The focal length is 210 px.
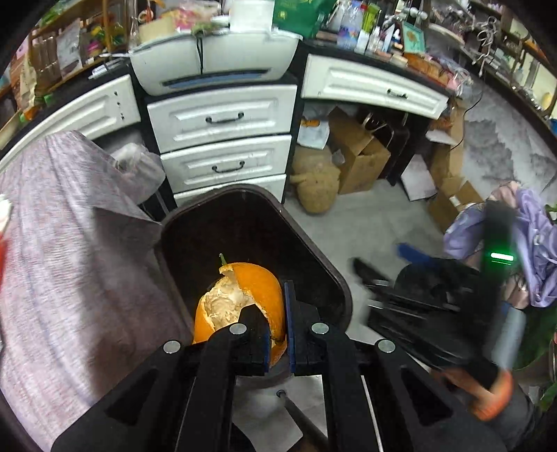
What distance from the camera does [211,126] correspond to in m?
0.542

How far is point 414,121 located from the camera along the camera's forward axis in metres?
0.873

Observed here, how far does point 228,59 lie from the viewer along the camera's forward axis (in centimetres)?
35.9

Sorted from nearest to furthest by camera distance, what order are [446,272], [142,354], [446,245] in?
[142,354]
[446,272]
[446,245]

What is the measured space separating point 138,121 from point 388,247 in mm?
1126

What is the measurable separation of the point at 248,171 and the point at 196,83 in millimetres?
371

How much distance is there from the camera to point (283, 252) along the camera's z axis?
1.258 feet

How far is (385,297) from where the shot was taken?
13.3cm

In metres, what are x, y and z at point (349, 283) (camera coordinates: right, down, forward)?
(0.292, 0.208, 0.837)

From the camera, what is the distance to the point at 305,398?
1.927ft

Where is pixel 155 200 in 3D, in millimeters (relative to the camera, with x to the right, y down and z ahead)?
(-446, -120, 673)

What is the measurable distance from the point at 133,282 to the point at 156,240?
0.373 ft

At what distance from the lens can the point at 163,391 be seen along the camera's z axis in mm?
42

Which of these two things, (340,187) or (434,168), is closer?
(340,187)

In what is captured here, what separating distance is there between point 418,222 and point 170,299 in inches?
50.90

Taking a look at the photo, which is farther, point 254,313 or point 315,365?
point 254,313

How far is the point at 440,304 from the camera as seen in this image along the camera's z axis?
11.1 cm
